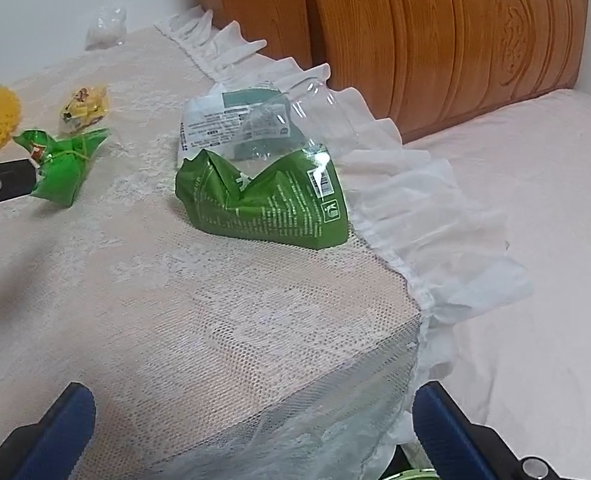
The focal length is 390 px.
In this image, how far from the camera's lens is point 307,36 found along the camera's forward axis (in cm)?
56.7

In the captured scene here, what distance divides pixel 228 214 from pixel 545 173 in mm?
908

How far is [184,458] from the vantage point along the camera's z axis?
177 mm

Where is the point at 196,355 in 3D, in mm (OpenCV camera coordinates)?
(-56, 65, 207)

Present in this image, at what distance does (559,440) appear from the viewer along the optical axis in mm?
443

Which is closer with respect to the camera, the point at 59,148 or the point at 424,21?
the point at 59,148

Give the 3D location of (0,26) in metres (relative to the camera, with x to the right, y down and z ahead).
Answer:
(-0.415, -0.334, 0.380)

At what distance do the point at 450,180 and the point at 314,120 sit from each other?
13.0 centimetres

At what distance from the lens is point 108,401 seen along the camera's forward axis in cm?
18.5

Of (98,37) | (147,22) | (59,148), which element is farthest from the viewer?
(147,22)

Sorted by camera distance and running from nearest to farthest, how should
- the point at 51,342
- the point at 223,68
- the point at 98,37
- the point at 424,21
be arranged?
1. the point at 51,342
2. the point at 223,68
3. the point at 98,37
4. the point at 424,21

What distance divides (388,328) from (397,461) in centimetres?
44.7

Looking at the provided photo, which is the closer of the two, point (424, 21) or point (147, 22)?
point (147, 22)

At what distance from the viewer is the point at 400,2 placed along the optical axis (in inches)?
22.85

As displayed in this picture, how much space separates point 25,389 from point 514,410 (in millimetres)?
608

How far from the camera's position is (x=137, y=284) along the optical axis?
23.6 centimetres

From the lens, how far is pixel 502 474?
0.210 ft

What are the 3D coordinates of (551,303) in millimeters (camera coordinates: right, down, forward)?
(479, 103, 597)

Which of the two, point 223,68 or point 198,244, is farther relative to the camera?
point 223,68

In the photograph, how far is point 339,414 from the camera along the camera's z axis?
25.3cm

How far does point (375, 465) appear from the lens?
375mm

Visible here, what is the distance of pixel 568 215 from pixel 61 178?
3.110 ft

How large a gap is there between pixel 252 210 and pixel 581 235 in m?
0.831
